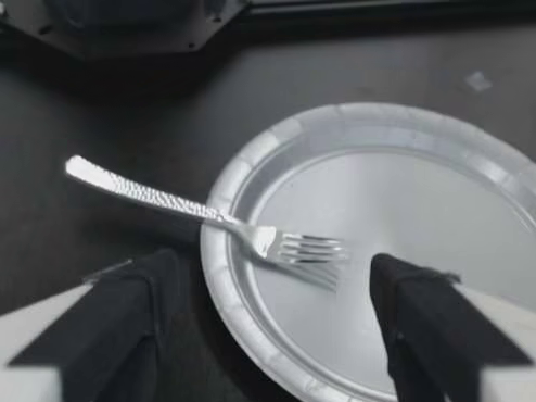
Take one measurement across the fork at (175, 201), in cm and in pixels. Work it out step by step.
Physical size ≈ 18.1 cm
Edges: (69, 160), (336, 264)
Apparent size = sqrt((336 - 69)^2 + (264 - 160)^2) = 287 px
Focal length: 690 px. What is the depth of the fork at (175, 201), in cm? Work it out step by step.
Distance from the camera = focal length * physical size / apparent size = 690 * 18.1 / 287 = 43.5 cm
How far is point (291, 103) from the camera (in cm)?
53.0
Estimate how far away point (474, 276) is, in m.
0.441
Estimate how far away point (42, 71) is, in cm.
52.5
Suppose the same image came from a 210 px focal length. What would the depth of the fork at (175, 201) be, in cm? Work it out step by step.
Distance from the camera = focal length * physical size / apparent size = 210 * 18.1 / 287 = 13.2 cm
